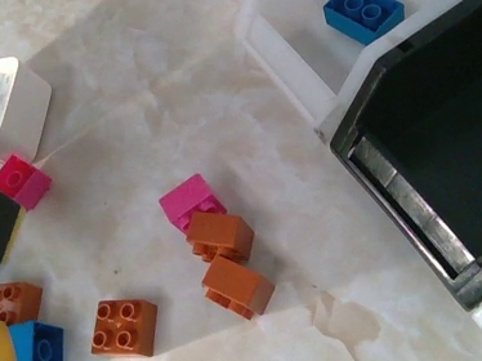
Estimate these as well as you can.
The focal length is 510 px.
If I tell someone standing where the camera is to look left of the blue lego at pixel (362, 13) to find the orange-brown lego at pixel (124, 326), is that correct advice?
[A] no
[B] yes
B
If the gripper moves left in the camera's view, relative to the orange-brown lego at pixel (124, 326) is it heading toward it or away from it?
[A] toward it
[B] away from it
A
